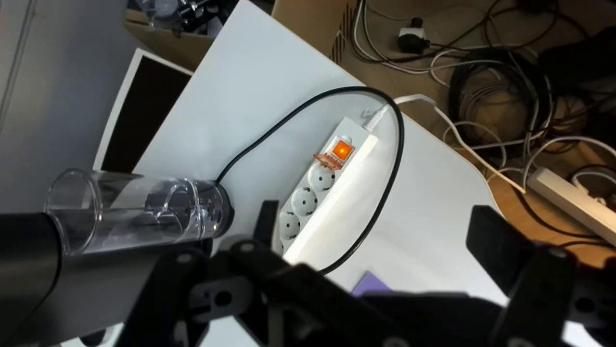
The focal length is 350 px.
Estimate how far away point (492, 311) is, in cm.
9.0
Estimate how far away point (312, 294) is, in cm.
8.6
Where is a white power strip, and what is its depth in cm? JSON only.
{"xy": [595, 216], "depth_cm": 89.5}
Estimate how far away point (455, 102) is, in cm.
112.2
